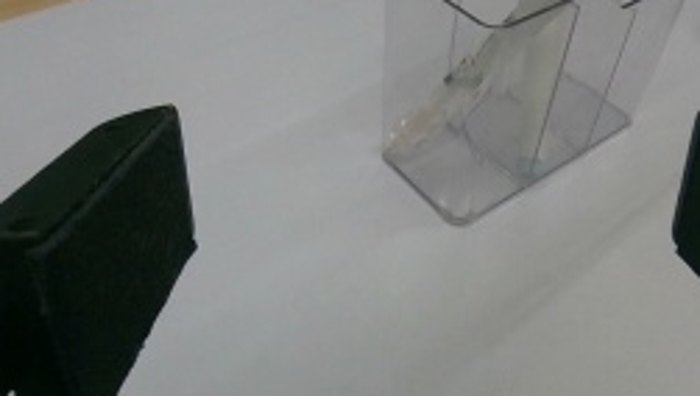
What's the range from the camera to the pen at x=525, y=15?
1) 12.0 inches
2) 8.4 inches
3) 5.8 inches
2)
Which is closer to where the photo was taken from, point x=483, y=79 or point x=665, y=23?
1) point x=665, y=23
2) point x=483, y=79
2)
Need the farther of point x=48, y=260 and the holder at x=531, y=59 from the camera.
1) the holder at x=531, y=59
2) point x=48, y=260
1)
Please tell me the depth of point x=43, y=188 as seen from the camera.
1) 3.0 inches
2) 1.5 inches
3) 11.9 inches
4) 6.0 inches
1)
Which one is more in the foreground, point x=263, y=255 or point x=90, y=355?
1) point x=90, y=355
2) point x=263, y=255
1)
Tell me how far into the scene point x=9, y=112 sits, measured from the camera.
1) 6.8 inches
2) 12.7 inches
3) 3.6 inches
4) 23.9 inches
2)
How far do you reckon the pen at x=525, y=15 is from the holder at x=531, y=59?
0.7 inches.
